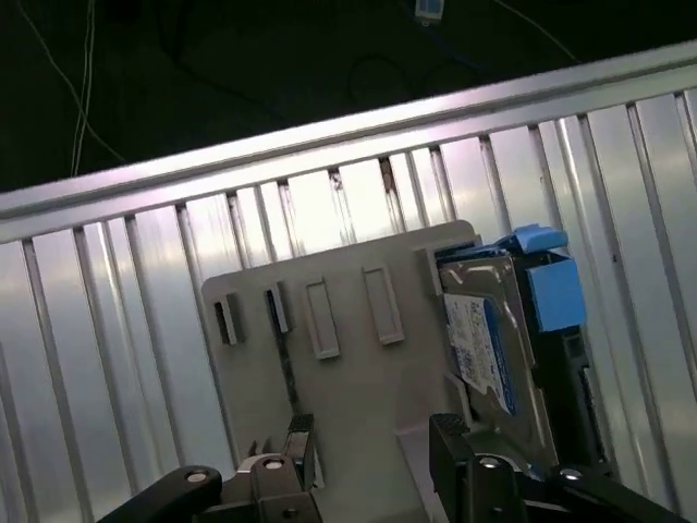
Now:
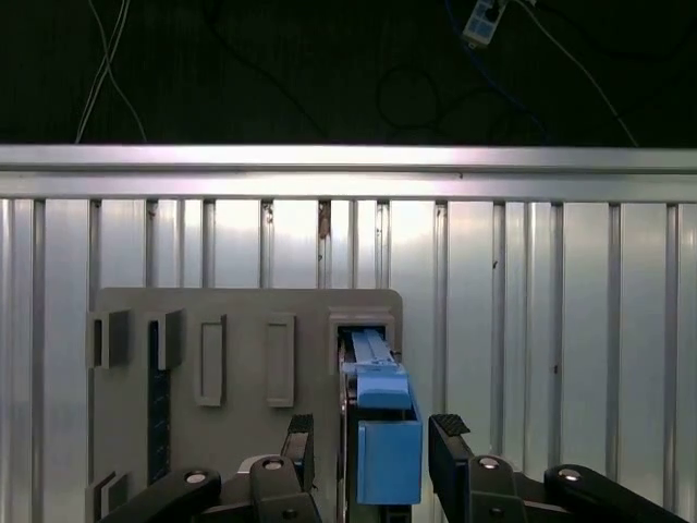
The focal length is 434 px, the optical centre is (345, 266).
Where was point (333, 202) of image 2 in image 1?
[391, 157]
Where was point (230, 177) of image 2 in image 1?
[295, 156]
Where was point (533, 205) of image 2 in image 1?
[561, 121]
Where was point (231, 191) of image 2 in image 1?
[300, 168]
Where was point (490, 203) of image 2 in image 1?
[525, 127]
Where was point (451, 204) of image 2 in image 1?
[492, 136]
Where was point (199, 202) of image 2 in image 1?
[274, 184]
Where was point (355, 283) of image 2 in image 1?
[427, 223]
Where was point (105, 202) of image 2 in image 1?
[189, 203]
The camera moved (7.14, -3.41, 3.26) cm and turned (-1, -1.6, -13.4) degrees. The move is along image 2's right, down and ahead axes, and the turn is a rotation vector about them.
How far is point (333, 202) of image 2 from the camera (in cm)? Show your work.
Same point in image 1: (391, 157)
Lens distortion: small
With the camera's turn undone = (391, 157) rotated by (1, 1.6, 13.4) degrees = (429, 164)
Disparity in x = 429 - 333 = 96 px
Pixels from centre = 429 - 345 = 84 px
Depth = (focal length · move right - pixels from centre · move ahead) / disparity = (434 · 7.14 - 84 · 3.26) / 96 = (3098.76 - 273.84) / 96 = 2824.92 / 96 = 29.4 cm
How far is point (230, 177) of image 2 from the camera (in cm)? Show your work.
Same point in image 1: (295, 156)
Lens distortion: small
With the camera's turn undone = (295, 156) rotated by (1, 1.6, 13.4) degrees = (335, 141)
Disparity in x = 335 - 230 = 105 px
Pixels from centre = 335 - 345 = -10 px
Depth = (focal length · move right - pixels from centre · move ahead) / disparity = (434 · 7.14 - (-10) · 3.26) / 105 = (3098.76 - (-32.6)) / 105 = 3131.36 / 105 = 29.8 cm
